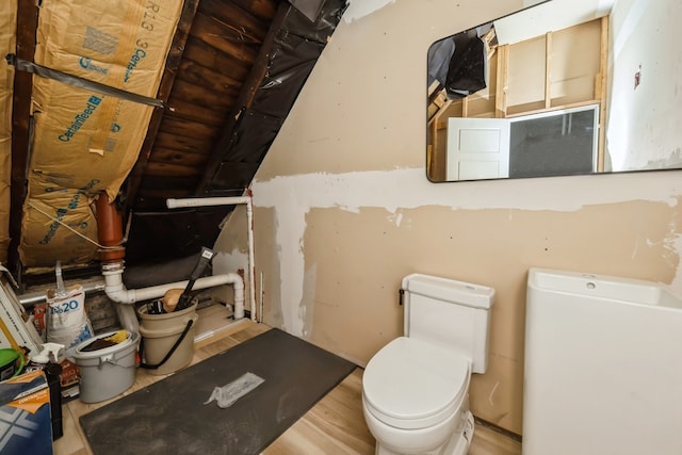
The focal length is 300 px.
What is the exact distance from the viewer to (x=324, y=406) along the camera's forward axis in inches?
60.0

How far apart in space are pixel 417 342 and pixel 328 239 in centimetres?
87

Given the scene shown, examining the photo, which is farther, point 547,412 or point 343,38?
point 343,38

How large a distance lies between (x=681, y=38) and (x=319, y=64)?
1.61 m

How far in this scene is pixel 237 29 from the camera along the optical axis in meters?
1.57

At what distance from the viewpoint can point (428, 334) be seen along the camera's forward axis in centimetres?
137

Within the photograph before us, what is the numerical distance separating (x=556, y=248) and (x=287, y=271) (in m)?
1.66

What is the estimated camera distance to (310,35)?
1.74 meters

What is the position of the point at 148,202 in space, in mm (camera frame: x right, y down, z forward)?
(-1378, -176, 2123)

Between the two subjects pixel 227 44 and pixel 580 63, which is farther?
pixel 227 44

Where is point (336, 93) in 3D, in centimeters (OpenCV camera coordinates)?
(-3, -82, 182)

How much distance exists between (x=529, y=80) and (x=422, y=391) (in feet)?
4.21

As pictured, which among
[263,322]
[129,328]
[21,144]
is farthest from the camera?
[263,322]

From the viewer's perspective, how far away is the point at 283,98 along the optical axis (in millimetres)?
1976

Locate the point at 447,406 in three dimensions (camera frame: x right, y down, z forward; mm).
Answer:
(341, 575, 952)

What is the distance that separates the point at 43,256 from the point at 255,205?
145 cm

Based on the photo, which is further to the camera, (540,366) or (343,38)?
(343,38)

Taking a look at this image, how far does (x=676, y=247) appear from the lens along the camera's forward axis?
0.98m

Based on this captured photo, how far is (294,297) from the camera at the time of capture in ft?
7.21

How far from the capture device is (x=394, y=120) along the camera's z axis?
62.3 inches

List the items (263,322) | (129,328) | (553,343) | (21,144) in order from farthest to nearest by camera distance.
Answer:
(263,322), (129,328), (21,144), (553,343)

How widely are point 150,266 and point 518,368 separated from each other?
2.68m

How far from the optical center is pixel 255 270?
8.10 feet
